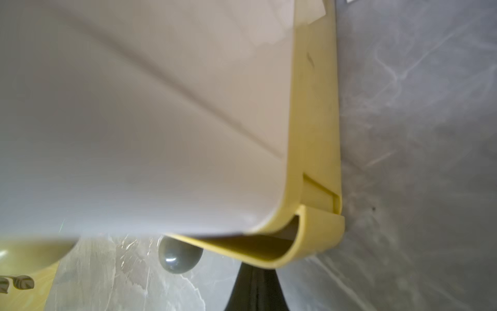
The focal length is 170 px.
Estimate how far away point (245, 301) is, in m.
0.065
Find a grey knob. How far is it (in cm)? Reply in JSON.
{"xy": [180, 255], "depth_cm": 11.6}
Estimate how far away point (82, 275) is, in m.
0.319
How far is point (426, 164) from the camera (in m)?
0.088
